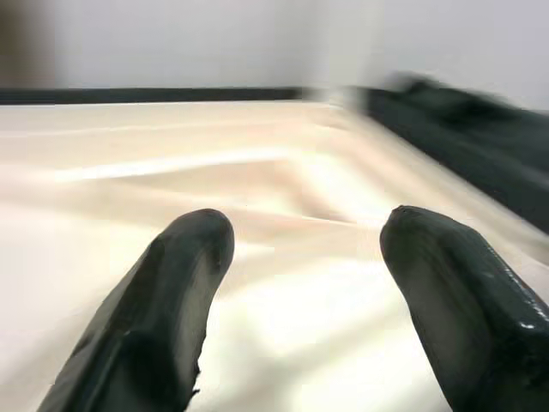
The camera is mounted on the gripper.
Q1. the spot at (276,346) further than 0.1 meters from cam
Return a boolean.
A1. True

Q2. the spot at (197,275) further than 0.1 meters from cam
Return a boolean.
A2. False

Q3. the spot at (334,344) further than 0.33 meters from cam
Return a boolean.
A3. False

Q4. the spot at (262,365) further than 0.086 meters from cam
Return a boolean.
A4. True

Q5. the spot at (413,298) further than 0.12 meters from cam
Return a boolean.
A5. False

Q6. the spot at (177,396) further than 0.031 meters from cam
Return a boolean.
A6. True

